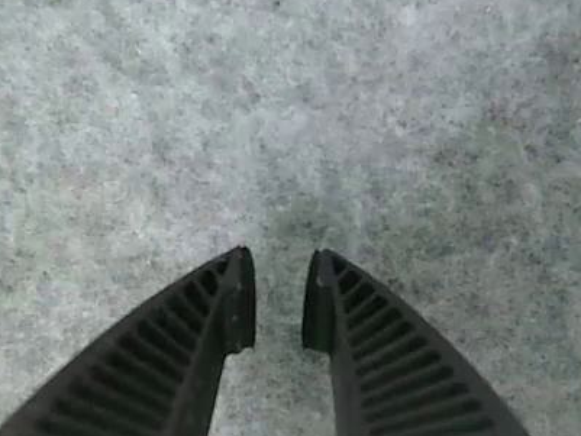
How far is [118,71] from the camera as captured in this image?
0.142m

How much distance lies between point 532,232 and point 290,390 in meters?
0.061

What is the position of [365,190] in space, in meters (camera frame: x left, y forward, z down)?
(-0.016, 0.140, -0.006)

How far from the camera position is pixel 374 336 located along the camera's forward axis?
10.6 centimetres

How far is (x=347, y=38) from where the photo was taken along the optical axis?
0.141 meters

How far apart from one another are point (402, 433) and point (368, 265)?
0.055 m

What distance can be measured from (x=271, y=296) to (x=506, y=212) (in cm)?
5.3

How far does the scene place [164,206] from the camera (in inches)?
5.55

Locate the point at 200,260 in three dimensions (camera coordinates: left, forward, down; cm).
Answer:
(1.9, 14.0, 0.9)

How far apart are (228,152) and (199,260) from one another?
0.024 meters

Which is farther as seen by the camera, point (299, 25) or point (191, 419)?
point (299, 25)

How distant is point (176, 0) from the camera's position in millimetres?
142

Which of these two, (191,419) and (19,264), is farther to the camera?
(19,264)

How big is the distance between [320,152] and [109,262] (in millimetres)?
51

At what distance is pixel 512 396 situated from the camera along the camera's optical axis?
0.139 m

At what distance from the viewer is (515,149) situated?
14.0 cm

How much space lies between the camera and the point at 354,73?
0.462 feet

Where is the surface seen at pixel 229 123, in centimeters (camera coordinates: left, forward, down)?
(1.3, 14.1, -2.0)

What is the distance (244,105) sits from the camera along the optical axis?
0.141 metres

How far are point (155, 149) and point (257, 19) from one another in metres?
0.036
